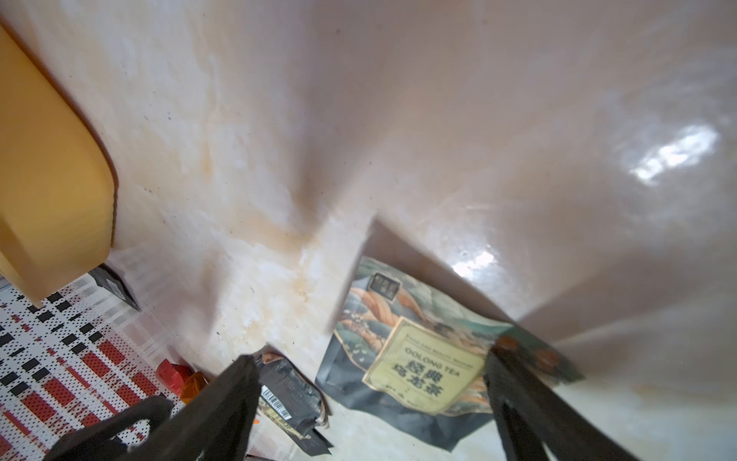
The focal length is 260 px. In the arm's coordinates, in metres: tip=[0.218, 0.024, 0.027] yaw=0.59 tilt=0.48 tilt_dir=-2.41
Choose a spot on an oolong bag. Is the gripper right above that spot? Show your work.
Oolong bag: at (411, 359)
Where the gripper would land: (391, 334)
Offset right in the image ~ 0.009 m
Offset up in the image ~ -0.010 m
Image right, in the arm's axes = (cos(yaw), sin(yaw)) = (cos(0.59), sin(0.59)) = (0.831, 0.556)
Image up, in the arm's axes = (-sin(yaw), cos(yaw)) = (-0.556, 0.831)
Move = offset right * image right + offset up * image up = 0.009 * (0.831, 0.556) + (-0.010) * (-0.556, 0.831) = (0.013, -0.003) m
Goal = tip + move = (0.218, 0.024) + (0.013, -0.003) = (0.231, 0.021) m
Distance to move = sqrt(0.013**2 + (-0.003)**2) = 0.013 m
Lined up (within 0.02 m)? 0.013 < 0.02, so yes
